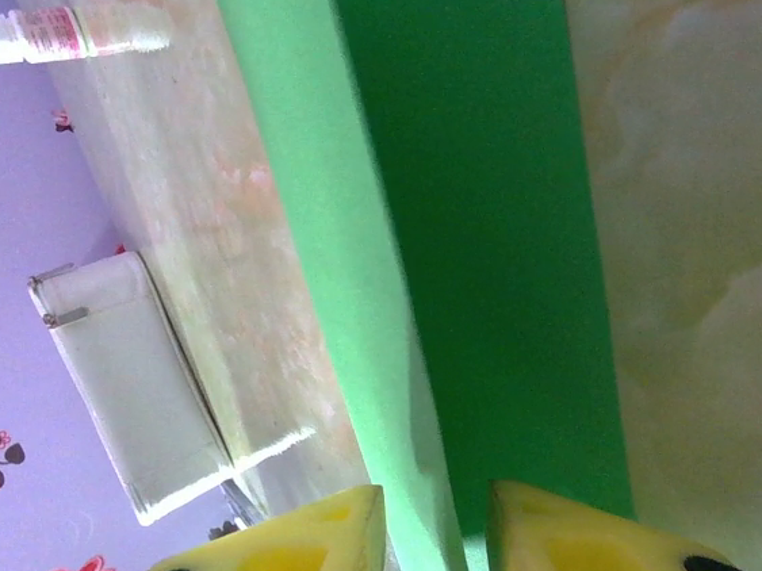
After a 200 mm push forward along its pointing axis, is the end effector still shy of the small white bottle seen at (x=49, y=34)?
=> Yep.
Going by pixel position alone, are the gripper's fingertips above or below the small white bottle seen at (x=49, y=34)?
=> Below.
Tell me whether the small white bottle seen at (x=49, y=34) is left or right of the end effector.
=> left
